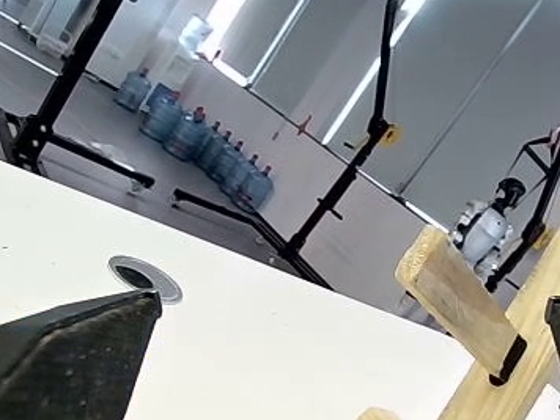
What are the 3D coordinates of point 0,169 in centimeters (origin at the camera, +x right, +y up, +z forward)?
(-21.4, 2.9, 42.8)

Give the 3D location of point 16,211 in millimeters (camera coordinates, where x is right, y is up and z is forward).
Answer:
(-182, -4, 379)

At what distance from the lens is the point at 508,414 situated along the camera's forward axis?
221 mm

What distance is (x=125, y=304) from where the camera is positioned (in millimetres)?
91

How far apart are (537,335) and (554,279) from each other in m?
0.034

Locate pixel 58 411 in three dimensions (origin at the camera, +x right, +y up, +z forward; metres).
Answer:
(-0.030, -0.028, 0.071)

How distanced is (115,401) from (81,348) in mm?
15

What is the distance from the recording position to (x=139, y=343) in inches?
3.70

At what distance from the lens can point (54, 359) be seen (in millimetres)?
71

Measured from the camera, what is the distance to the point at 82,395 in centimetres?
7.6

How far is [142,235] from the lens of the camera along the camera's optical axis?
0.472m

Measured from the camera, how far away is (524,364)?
0.747ft

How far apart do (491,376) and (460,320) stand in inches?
2.14

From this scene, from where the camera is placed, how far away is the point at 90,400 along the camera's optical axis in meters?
0.078

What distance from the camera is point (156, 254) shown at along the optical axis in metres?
0.452
